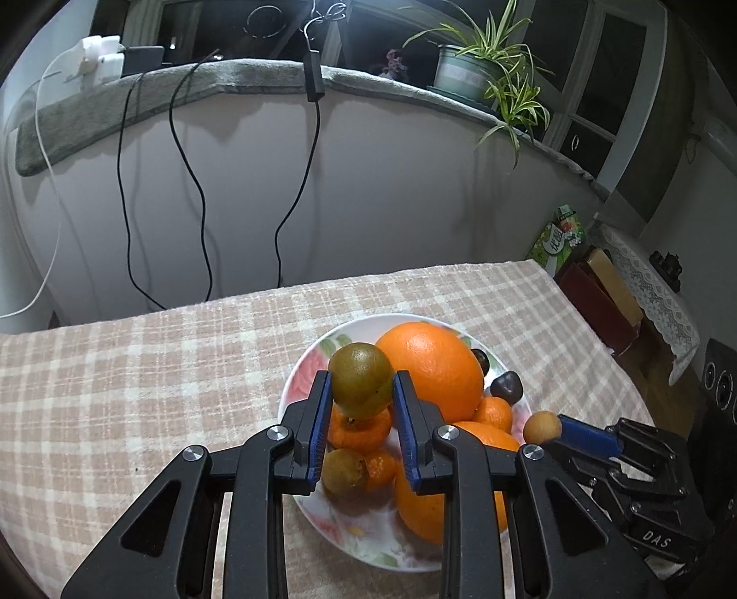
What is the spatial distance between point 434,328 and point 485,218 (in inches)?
20.49

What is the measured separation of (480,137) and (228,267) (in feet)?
1.597

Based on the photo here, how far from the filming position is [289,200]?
379 millimetres

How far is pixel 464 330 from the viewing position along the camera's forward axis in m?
0.272

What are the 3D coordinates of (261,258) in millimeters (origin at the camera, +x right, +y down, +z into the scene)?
(-163, -77, 430)

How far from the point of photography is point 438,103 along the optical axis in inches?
13.09

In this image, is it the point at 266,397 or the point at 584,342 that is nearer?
the point at 266,397

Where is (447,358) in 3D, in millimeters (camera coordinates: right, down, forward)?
(48, 29, 154)

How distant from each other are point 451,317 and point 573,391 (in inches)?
6.86

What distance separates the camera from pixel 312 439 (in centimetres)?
7.8

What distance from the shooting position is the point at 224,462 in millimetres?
69

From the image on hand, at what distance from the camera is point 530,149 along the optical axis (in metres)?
0.465

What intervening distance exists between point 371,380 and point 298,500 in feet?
0.240

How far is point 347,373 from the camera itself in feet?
0.375

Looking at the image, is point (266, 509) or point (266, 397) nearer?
point (266, 509)

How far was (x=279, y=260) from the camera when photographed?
17.16 inches

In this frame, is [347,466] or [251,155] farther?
[251,155]

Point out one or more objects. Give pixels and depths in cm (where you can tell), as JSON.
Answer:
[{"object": "flowered white plate", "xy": [295, 387], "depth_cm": 15.8}, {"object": "potted plant", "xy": [484, 74]}, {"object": "green carton", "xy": [558, 240], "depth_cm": 67.3}, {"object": "green-brown round fruit", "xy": [362, 379], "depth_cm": 11.3}]
